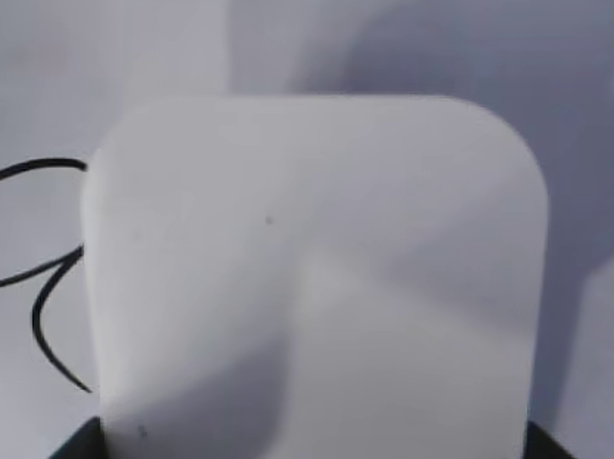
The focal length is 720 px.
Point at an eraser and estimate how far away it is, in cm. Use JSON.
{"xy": [312, 309], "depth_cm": 10.3}
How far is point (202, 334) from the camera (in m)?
0.10
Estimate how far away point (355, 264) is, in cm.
10.1
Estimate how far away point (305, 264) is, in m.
0.10
